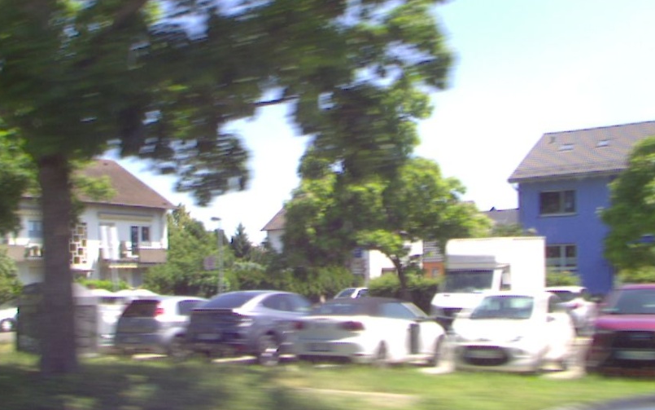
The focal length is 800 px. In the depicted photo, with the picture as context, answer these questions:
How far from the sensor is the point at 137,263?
166ft

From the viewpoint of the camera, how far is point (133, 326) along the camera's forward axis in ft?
57.2

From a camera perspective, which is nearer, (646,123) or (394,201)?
(394,201)

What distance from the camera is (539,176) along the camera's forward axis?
43.5 metres

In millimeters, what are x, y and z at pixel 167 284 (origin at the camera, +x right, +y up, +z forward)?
(-9547, -4488, 46861)

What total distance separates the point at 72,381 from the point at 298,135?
4.82m

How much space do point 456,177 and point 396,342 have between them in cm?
1976

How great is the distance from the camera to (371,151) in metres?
13.8

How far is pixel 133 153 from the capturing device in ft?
31.9

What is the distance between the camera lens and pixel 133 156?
10.2m

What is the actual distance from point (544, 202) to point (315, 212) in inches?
805

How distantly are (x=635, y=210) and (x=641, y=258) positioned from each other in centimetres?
280

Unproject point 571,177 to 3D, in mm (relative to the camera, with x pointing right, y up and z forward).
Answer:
(12512, 1298, 42304)

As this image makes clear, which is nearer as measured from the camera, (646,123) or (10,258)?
(10,258)

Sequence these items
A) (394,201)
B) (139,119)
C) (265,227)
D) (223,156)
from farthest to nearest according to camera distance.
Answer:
(265,227)
(394,201)
(223,156)
(139,119)

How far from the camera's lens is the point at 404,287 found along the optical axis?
111 ft

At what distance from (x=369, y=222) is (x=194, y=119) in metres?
25.7

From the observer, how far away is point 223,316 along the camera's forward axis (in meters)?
15.7

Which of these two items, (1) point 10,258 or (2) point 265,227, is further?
(2) point 265,227

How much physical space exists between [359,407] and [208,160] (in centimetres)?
830

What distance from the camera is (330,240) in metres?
30.8

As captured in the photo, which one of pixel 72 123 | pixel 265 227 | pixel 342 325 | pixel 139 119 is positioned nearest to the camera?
pixel 72 123

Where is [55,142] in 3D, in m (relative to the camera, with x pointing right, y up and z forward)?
(-2.99, 0.66, 8.73)
